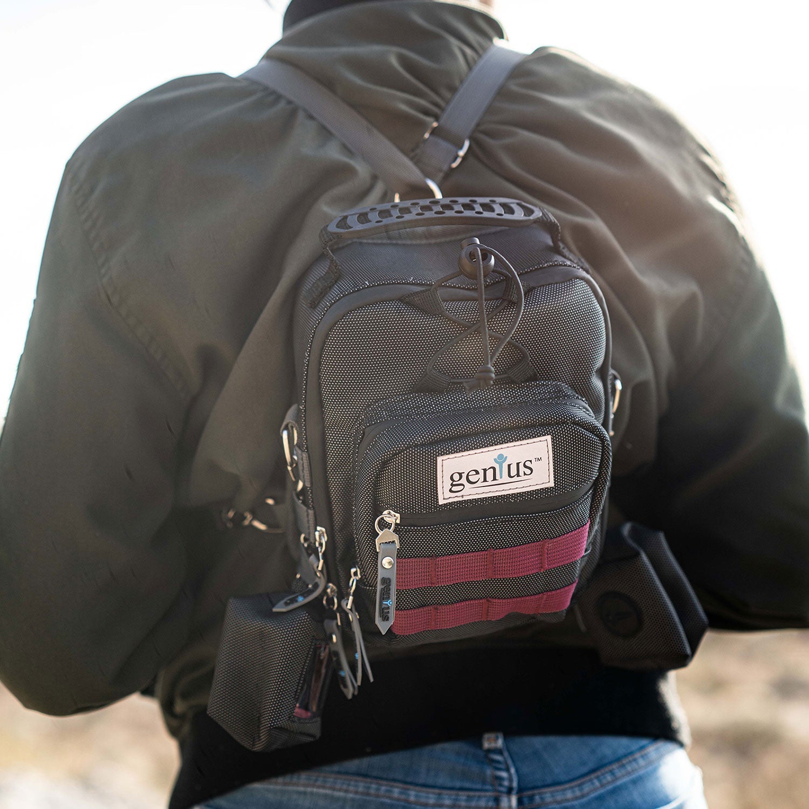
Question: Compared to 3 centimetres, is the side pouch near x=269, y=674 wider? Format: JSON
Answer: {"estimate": true}

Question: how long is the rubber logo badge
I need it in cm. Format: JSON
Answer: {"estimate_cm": 7.6}

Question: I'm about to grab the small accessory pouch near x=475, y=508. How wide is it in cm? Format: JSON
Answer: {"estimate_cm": 18.2}

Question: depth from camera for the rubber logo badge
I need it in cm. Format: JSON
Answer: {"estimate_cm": 67.4}

